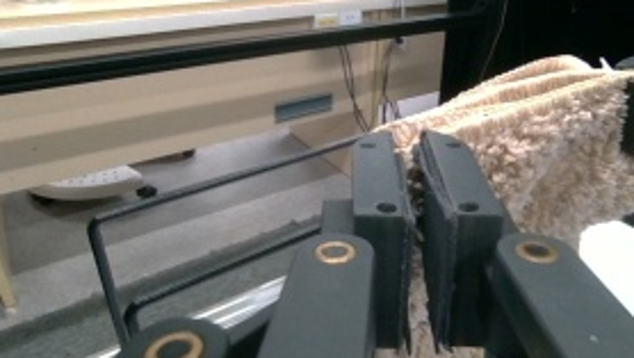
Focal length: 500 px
1. Find the difference in distance from the camera, point column 313, row 92 versus point column 425, row 160. In cm, please.
149 cm.
2. How far does the camera sit from point column 281, row 185 in cm?
188 cm.
3. depth check: point column 224, row 26 beyond point column 562, row 354? True or false?
True.
4. For this image, determine the depth of point column 201, row 124. In cm, please.
143 cm.
5. Say the depth of point column 106, row 144. In cm, please.
132 cm.
